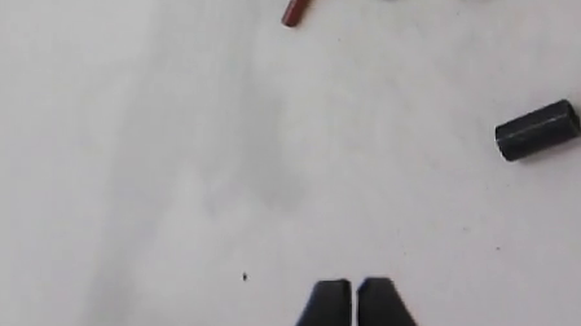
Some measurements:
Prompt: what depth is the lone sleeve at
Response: 27.9 centimetres.

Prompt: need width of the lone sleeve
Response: 1.7 centimetres.

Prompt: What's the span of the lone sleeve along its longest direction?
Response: 3.6 centimetres.

